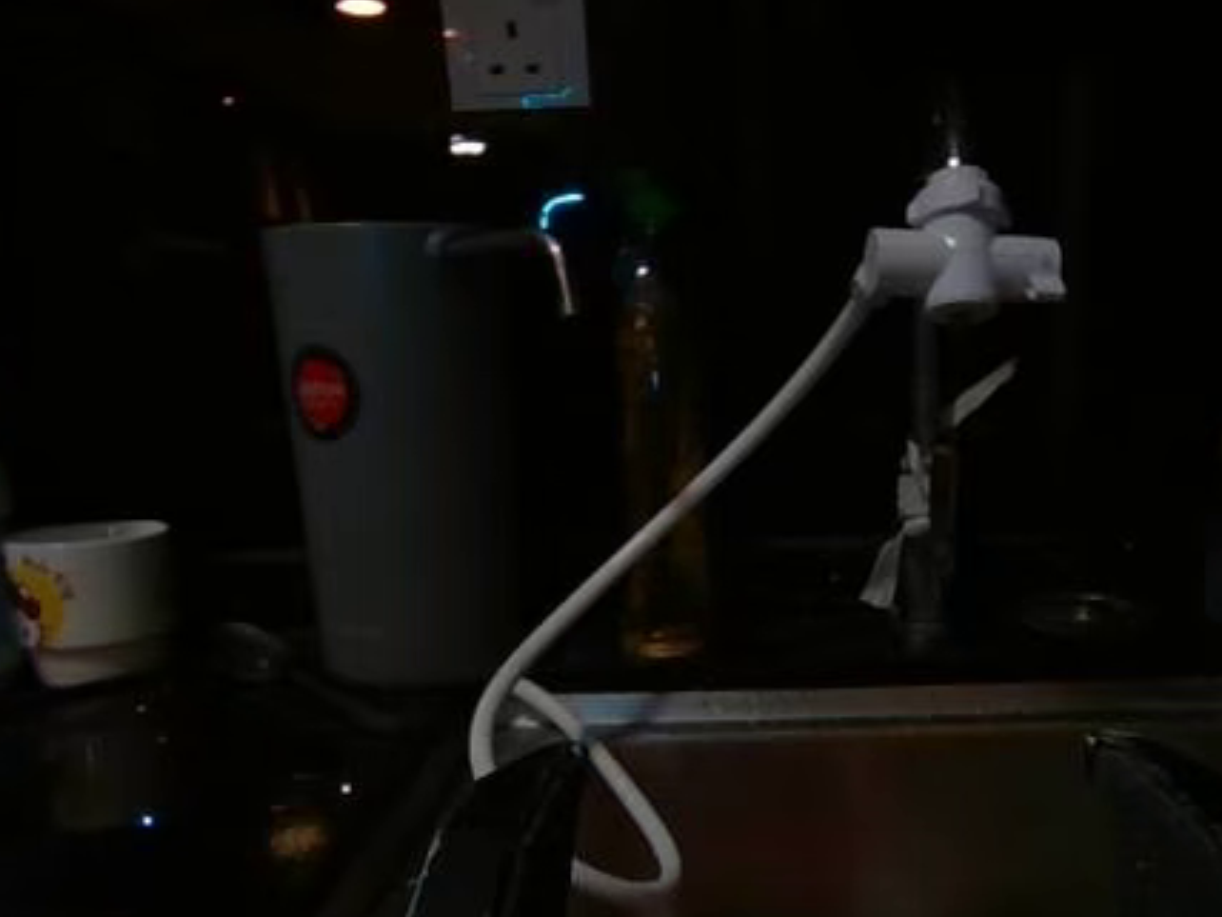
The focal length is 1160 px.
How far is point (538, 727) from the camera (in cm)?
64.6
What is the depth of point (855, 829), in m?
0.648
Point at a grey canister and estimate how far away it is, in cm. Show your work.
Location: (389, 324)
Endpoints: (387, 222), (395, 685)
Apparent size = √((395 − 387)² + (685 − 222)²) = 463 px
Real size ≈ 23.3 cm
Depth = focal length × real size / apparent size = 1160 × 23.3 / 463 = 58.4 cm
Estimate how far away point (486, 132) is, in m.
0.683
